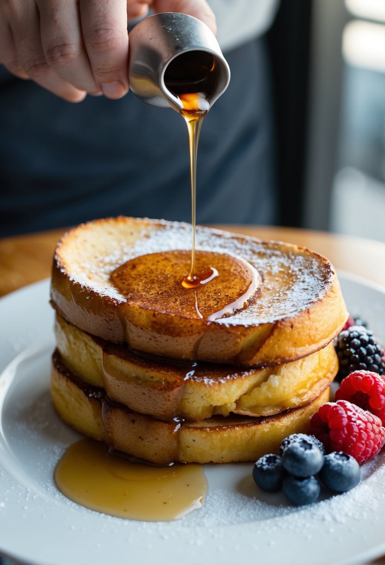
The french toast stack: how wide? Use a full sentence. In reality, the french toast stack is 11.0 cm wide.
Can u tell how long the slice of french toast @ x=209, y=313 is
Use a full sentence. The true length of the slice of french toast @ x=209, y=313, not its pixel size, is 11.9 cm.
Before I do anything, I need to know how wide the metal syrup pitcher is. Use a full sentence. Width-wise, the metal syrup pitcher comes in at 4.0 cm.
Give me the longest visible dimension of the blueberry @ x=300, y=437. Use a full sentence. The longest visible dimension of the blueberry @ x=300, y=437 is 1.5 cm.
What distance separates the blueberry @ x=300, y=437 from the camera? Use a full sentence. The range from the camera to the blueberry @ x=300, y=437 is 35.2 cm.
